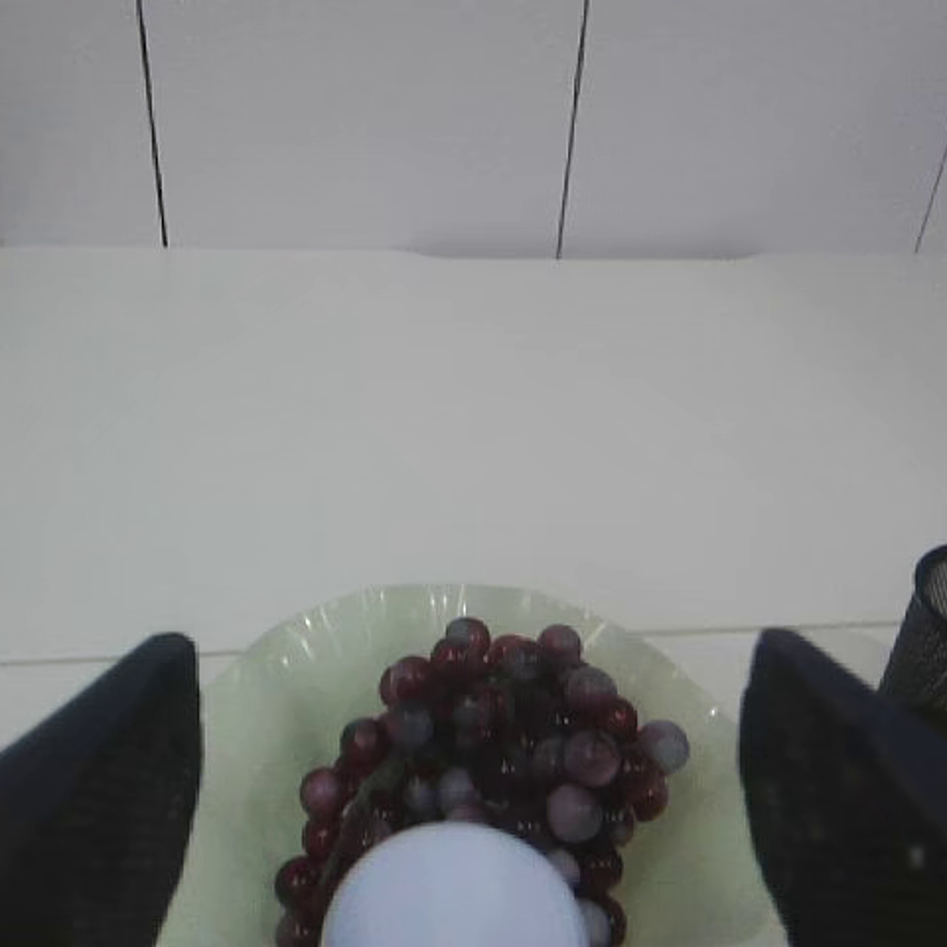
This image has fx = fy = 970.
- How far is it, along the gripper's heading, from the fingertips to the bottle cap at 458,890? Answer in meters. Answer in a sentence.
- The fingertips would draw level with the bottle cap at 458,890 after a forward move of 0.012 meters.
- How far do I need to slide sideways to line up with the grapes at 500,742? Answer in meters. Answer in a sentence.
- Laterally, the grapes at 500,742 lies away from the gripper tips by 0.014 meters to the right.
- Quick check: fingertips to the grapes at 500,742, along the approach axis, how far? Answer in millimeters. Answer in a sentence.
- The approach depth from the fingertips to the grapes at 500,742 is about 192 millimeters.
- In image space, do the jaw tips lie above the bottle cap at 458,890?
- Yep.
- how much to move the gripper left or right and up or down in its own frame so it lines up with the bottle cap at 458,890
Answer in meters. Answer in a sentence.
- In gripper coordinates, pointing the fingers straight at the bottle cap at 458,890 calls for a shift of 0.001 meters to the left and 0.043 meters down.
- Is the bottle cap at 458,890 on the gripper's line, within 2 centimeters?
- nope
